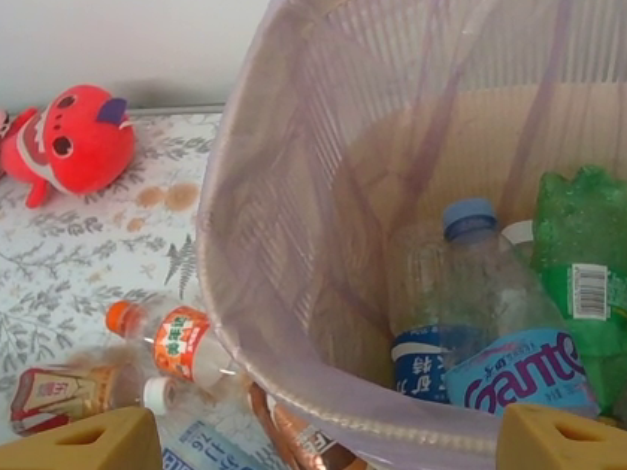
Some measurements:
Behind the surface at 439,299, at a greater camera distance, sits the surface at 142,185, by 34 cm.
Behind the surface at 581,217, at a greater camera distance, sits the surface at 518,166, by 5 cm.
Behind the surface at 535,226, at a greater camera distance, sits the surface at 76,6, by 34 cm.
